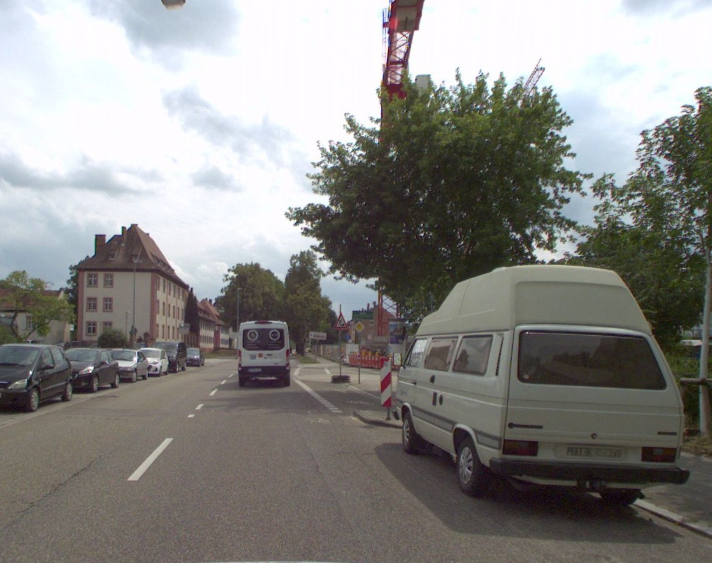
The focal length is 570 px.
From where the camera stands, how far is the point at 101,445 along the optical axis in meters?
8.21

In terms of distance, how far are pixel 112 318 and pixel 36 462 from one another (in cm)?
7341

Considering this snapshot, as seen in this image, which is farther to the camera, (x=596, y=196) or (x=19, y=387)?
(x=19, y=387)

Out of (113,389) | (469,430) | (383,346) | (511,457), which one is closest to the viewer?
(511,457)

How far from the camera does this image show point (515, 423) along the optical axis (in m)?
5.28

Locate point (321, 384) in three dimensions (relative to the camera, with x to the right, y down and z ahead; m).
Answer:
(-1.63, 4.26, 23.89)

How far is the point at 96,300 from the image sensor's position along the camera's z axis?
74.1m

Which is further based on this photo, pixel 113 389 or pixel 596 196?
pixel 113 389

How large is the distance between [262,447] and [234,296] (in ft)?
222

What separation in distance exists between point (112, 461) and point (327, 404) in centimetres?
848

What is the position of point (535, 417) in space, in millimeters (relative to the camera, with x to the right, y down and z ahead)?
(1625, 1287, 5743)

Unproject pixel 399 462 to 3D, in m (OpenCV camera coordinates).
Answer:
(0.53, 2.41, 7.77)

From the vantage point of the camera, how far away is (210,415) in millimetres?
12263

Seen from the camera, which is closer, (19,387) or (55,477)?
(55,477)

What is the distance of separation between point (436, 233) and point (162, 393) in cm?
1035

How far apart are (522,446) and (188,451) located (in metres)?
4.96

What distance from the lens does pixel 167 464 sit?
23.0 feet

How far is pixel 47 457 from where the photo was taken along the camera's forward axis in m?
7.21

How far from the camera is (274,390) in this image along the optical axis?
19.8 m

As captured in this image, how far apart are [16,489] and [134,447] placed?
261cm

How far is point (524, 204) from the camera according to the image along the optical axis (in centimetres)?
1835

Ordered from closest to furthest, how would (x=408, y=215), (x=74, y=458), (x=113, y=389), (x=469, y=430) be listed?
(x=469, y=430), (x=74, y=458), (x=113, y=389), (x=408, y=215)

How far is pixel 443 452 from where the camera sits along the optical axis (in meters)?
7.53
